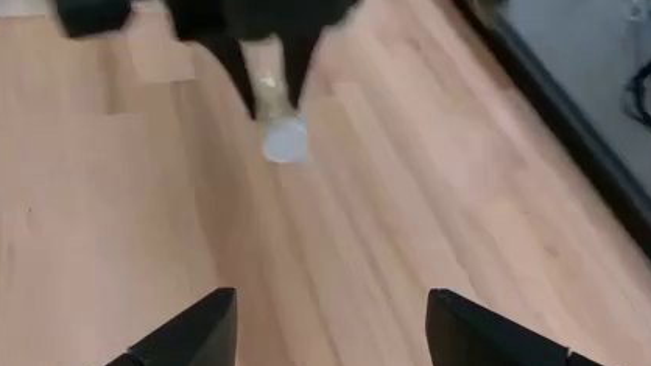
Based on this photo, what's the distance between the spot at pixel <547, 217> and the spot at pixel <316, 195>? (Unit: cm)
16.1 centimeters

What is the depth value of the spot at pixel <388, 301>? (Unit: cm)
28.7 centimeters

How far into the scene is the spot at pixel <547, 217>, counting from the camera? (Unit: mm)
353 millimeters

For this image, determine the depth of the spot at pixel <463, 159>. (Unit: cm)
37.0 centimeters

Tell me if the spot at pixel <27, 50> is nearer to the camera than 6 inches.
nope

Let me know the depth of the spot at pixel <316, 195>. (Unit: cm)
32.3 centimeters

